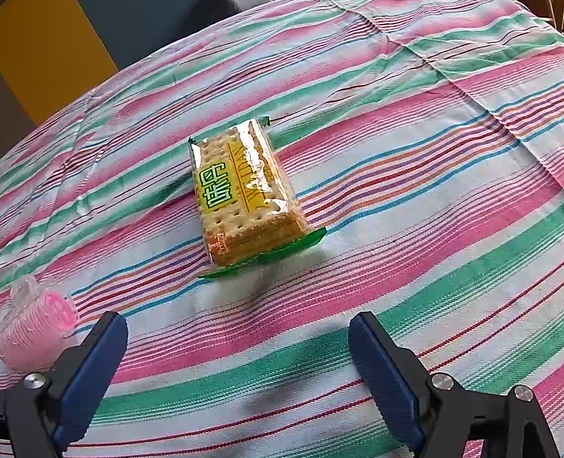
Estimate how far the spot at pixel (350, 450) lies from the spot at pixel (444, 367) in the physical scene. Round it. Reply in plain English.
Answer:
About 5 cm.
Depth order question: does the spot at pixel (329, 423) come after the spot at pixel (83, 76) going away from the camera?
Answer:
no
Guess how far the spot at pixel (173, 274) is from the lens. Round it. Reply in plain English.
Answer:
The spot at pixel (173, 274) sits about 16 cm away.
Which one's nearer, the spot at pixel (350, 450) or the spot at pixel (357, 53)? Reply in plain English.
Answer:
Looks like the spot at pixel (350, 450).
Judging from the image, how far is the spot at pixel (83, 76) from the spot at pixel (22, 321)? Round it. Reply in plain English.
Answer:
Somewhere around 95 cm.
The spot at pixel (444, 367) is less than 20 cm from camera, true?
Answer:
yes
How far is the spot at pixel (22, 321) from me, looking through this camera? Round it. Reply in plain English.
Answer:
I'd say 13 cm.
